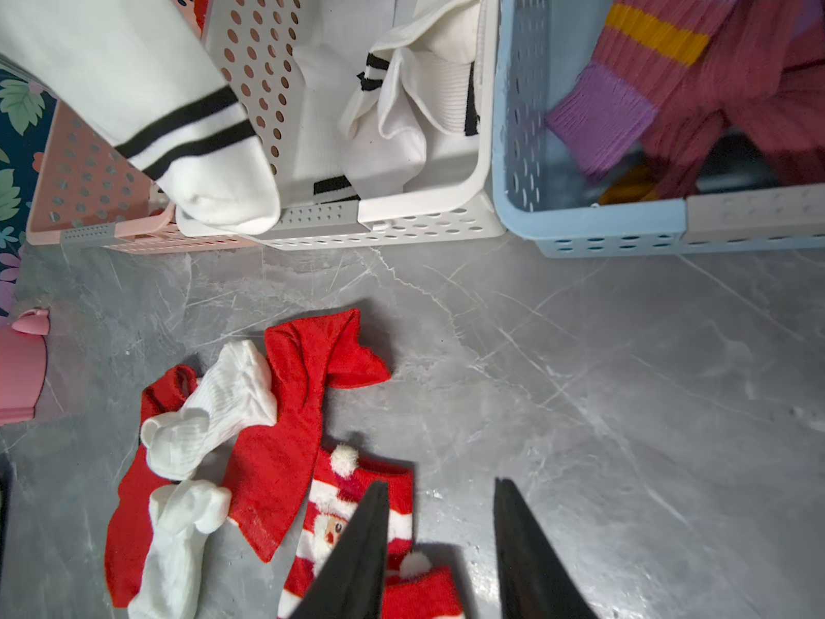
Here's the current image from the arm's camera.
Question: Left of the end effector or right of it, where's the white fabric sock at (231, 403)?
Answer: My answer: left.

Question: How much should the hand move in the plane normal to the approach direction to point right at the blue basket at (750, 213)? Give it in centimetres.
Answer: To center the blue basket at (750, 213) on the tool axis, the gripper moves 9.9 centimetres to the right and 6.2 centimetres up.

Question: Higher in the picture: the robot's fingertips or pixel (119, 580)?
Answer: The robot's fingertips are higher in the picture.

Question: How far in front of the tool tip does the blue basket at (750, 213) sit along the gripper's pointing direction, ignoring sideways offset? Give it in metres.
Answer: 0.046 metres in the pointing direction.

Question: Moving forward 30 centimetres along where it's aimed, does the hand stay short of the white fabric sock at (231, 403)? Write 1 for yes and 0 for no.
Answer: 0

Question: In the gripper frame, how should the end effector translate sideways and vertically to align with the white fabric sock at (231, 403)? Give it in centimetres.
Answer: To line the gripper up with the white fabric sock at (231, 403) in its own frame, it should move 15.2 centimetres to the left and 9.2 centimetres down.

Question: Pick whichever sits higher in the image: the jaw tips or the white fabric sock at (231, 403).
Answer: In the image, the white fabric sock at (231, 403) appears higher than the jaw tips.

